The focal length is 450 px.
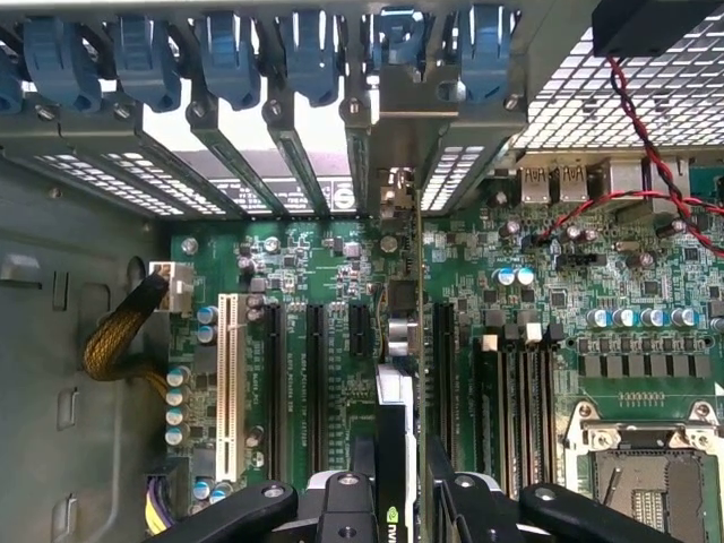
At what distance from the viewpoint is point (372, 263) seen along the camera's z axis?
0.22m

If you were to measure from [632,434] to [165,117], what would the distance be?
0.24 m

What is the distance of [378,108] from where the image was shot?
11.4cm

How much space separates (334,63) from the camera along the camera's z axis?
0.11 meters

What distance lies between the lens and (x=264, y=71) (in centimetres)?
11.2

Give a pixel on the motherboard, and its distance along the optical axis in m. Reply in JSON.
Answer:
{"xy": [543, 283], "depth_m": 0.220}

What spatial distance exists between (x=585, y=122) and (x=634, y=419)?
144 millimetres

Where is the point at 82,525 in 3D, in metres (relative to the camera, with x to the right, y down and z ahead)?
(-0.106, 0.094, 0.167)

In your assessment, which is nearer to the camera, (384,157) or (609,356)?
(384,157)

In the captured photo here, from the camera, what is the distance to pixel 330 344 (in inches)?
8.66

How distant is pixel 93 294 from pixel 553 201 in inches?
8.16

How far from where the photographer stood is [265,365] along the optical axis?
21.9 cm

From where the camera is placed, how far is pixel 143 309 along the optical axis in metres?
0.16

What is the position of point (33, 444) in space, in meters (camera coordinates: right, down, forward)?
(-0.107, 0.055, 0.144)

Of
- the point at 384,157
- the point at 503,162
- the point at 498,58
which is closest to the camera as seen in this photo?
the point at 498,58

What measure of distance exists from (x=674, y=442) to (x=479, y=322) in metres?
0.11

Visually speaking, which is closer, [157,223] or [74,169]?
[74,169]

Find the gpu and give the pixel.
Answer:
[394, 417]

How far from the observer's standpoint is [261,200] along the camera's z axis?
197 millimetres
